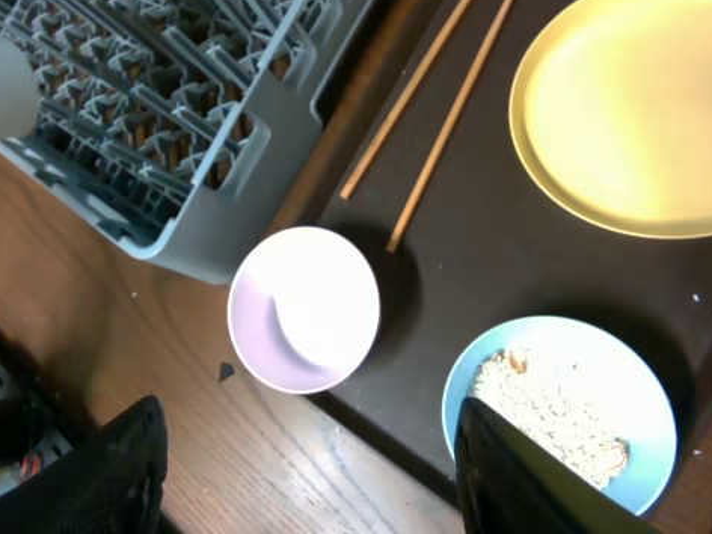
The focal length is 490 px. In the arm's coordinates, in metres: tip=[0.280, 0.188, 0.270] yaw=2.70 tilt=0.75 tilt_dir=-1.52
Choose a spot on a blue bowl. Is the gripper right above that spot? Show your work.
Blue bowl: at (622, 383)
Spot straight below the gripper: (461, 388)
Offset right in the picture ≈ 0.094 m
Offset up in the picture ≈ 0.004 m
Picture right, in the arm's axes = (cos(yaw), sin(yaw)) = (cos(2.70), sin(2.70)) = (-0.904, 0.427)
Picture up, in the arm's axes = (-sin(yaw), cos(yaw)) = (-0.427, -0.904)
Move = offset right * picture right + offset up * picture up = 0.094 * (-0.904, 0.427) + 0.004 * (-0.427, -0.904) = (-0.087, 0.037) m
Target = tip + move = (0.280, 0.188) + (-0.087, 0.037) = (0.193, 0.225) m
Length of the move = sqrt((-0.087)^2 + 0.037^2) = 0.095 m
Lined up (within 0.02 m)? 0.095 >= 0.02, so no
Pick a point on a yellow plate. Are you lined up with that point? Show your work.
Yellow plate: at (652, 91)
Spot straight below the gripper: (461, 388)
Offset right in the picture ≈ 0.133 m
Offset up in the picture ≈ 0.192 m
Picture right, in the arm's axes = (cos(yaw), sin(yaw)) = (cos(2.70), sin(2.70)) = (-0.904, 0.427)
Picture up, in the arm's axes = (-sin(yaw), cos(yaw)) = (-0.427, -0.904)
Move = offset right * picture right + offset up * picture up = 0.133 * (-0.904, 0.427) + 0.192 * (-0.427, -0.904) = (-0.202, -0.117) m
Target = tip + move = (0.280, 0.188) + (-0.202, -0.117) = (0.078, 0.071) m
Length of the move = sqrt((-0.202)^2 + (-0.117)^2) = 0.233 m
Lined up (within 0.02 m)? 0.233 >= 0.02, so no
